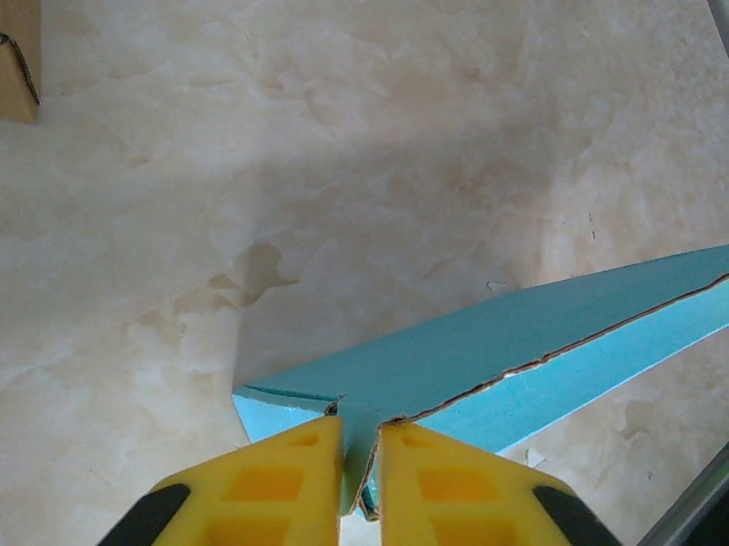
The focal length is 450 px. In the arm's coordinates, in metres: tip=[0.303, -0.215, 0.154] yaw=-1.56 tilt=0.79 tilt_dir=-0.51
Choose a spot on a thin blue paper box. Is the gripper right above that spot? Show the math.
Thin blue paper box: at (490, 372)
Spot straight below the gripper: (237, 403)
Gap right in the image: about 0.041 m
Gap up in the image: about 0.015 m
Image right, in the arm's axes = (cos(yaw), sin(yaw)) = (cos(-1.56), sin(-1.56)) = (0.011, -1.000)
Image up, in the arm's axes = (-sin(yaw), cos(yaw)) = (1.000, 0.011)
Move = gap right * image right + gap up * image up = 0.041 * (0.011, -1.000) + 0.015 * (1.000, 0.011) = (0.015, -0.041) m
New position = tip + move = (0.303, -0.215) + (0.015, -0.041) = (0.318, -0.256) m
Length of the move = sqrt(0.015^2 + (-0.041)^2) = 0.044 m
Lined up (within 0.02 m)? 0.044 >= 0.02, so no
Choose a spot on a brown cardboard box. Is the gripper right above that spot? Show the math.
Brown cardboard box: at (21, 108)
Spot straight below the gripper: (237, 403)
Gap right in the image: about -0.098 m
Gap up in the image: about 0.122 m
Image right, in the arm's axes = (cos(yaw), sin(yaw)) = (cos(-1.56), sin(-1.56)) = (0.011, -1.000)
Image up, in the arm's axes = (-sin(yaw), cos(yaw)) = (1.000, 0.011)
Move = gap right * image right + gap up * image up = -0.098 * (0.011, -1.000) + 0.122 * (1.000, 0.011) = (0.121, 0.099) m
New position = tip + move = (0.303, -0.215) + (0.121, 0.099) = (0.424, -0.116) m
Length of the move = sqrt(0.121^2 + 0.099^2) = 0.156 m
Lined up (within 0.02 m)? 0.156 >= 0.02, so no
